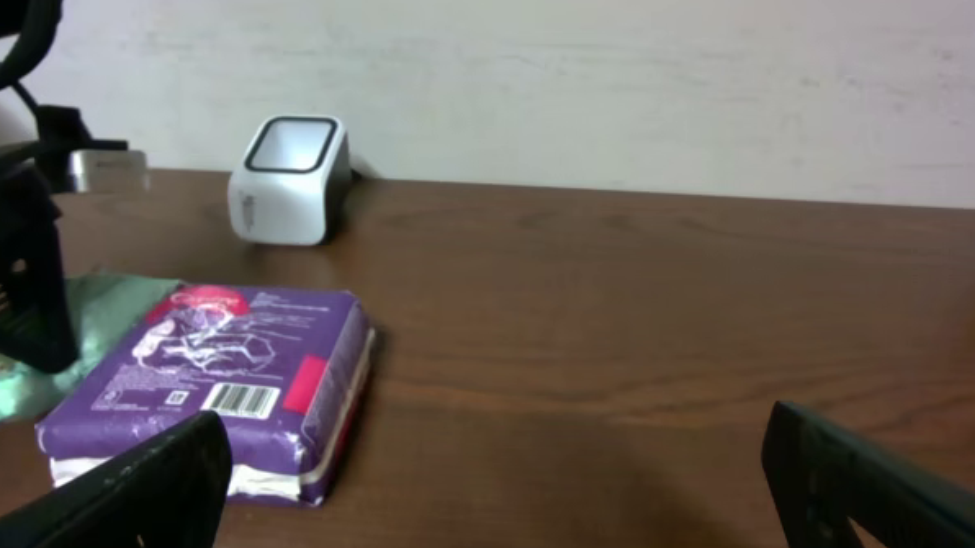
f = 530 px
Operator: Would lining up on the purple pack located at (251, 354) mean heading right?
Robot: no
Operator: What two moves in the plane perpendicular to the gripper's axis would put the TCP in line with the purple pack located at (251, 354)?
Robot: Move 12.1 centimetres left and 8.2 centimetres down.
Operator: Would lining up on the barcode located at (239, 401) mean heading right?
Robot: no
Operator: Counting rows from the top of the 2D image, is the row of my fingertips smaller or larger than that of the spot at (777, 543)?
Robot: The row number is smaller for the fingertips.
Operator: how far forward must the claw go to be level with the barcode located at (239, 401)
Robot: Close to 12.1 centimetres.
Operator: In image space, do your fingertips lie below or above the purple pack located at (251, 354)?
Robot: In the shot, the fingertips are below the purple pack located at (251, 354).
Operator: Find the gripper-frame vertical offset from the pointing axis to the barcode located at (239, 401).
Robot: Go 8.7 centimetres down.
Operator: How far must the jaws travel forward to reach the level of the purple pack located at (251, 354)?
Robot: 15.2 centimetres in the pointing direction.
